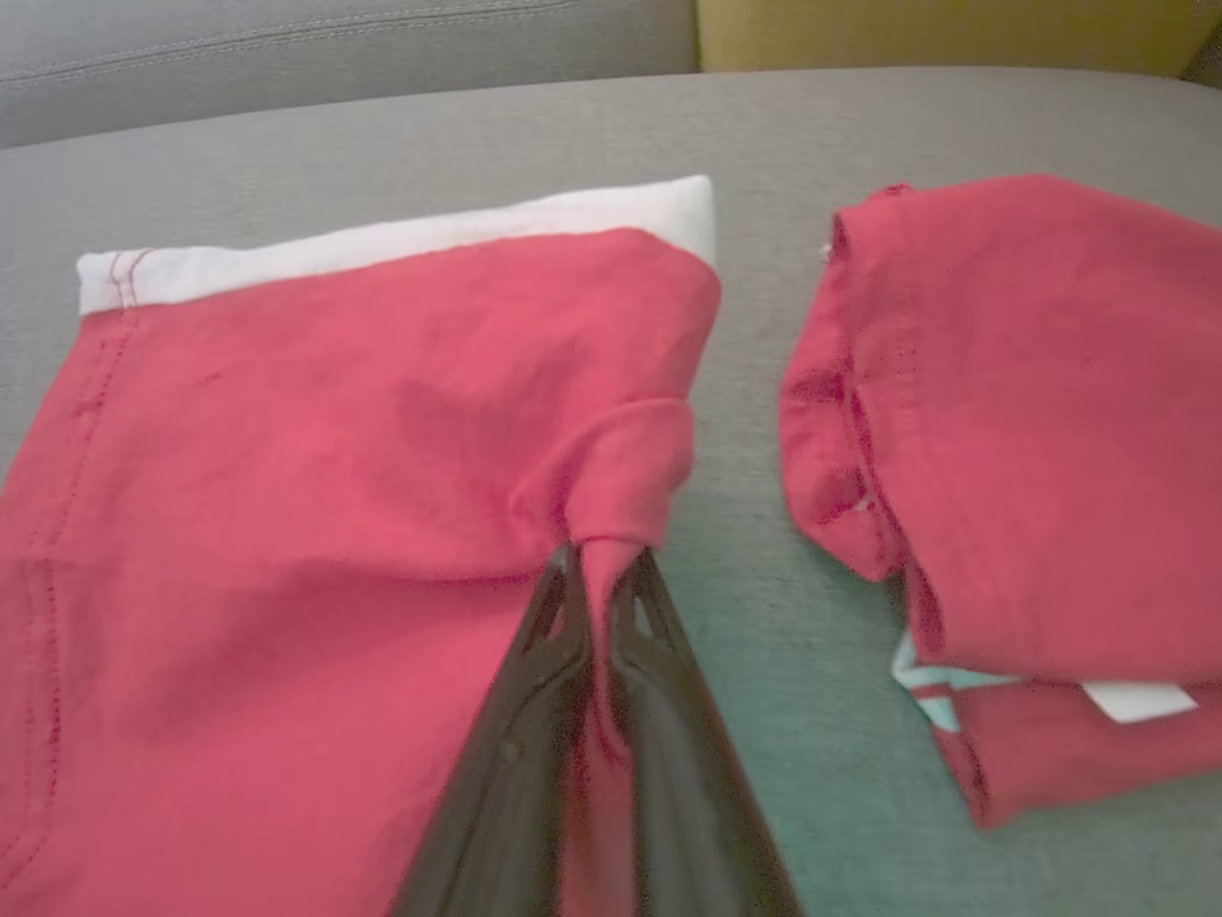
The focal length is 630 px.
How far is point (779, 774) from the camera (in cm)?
15.4
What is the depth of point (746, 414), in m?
0.195
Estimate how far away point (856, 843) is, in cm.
14.8
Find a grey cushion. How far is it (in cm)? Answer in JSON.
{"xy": [84, 65], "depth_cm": 41.7}
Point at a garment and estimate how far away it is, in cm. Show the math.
Location: (1096, 383)
Edges: (1092, 190), (1092, 797)
Size in pixels = 797 - 190 = 607 px
True size ≈ 14.6 cm
Distance = focal length × true size / size in pixels = 630 × 14.6 / 607 = 15.2 cm
